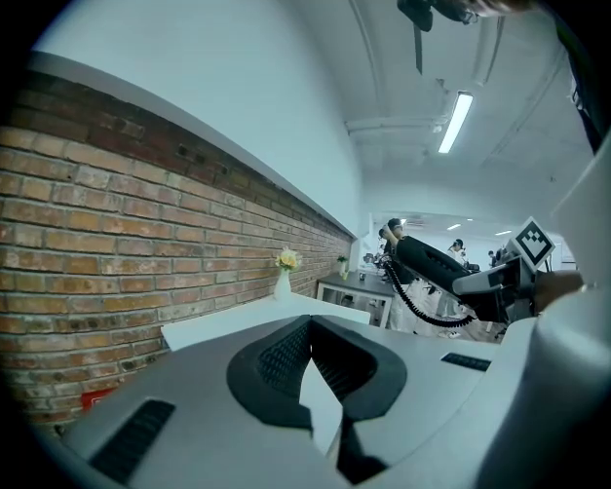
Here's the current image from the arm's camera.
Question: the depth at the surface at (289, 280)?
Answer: 108.8 cm

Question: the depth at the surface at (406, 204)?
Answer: 277.4 cm

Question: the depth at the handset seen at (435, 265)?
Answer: 20.3 cm

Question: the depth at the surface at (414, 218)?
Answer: 405.9 cm

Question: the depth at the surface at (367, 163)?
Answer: 289.5 cm

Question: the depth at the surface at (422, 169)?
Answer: 257.5 cm

